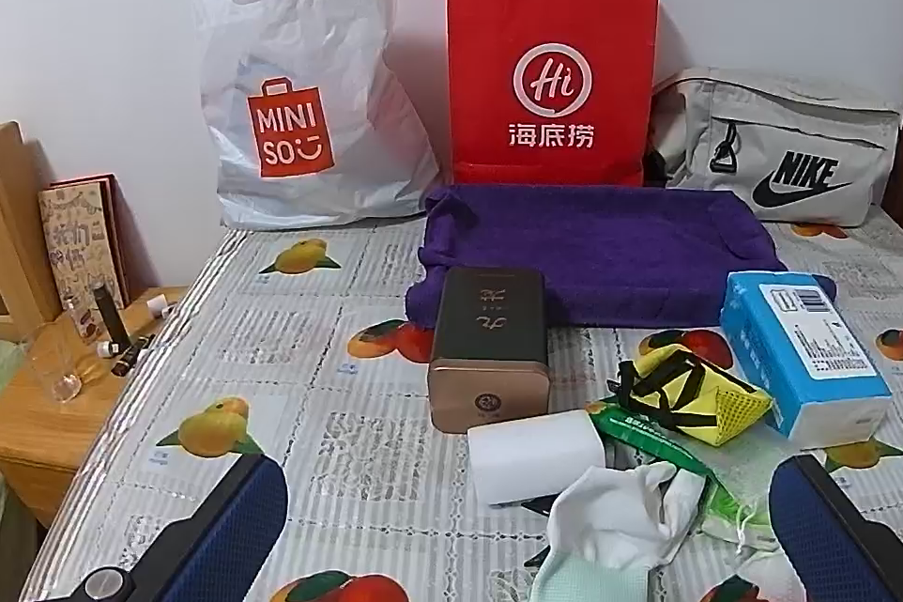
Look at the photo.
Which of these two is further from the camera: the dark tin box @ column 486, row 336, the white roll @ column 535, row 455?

dark tin box

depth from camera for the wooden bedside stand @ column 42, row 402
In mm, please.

579

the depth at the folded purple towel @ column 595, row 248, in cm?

60.4

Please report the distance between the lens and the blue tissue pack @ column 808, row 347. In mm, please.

397

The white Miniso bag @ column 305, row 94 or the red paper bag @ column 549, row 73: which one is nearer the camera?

white Miniso bag

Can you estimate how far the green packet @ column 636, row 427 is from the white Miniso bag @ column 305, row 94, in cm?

42.4

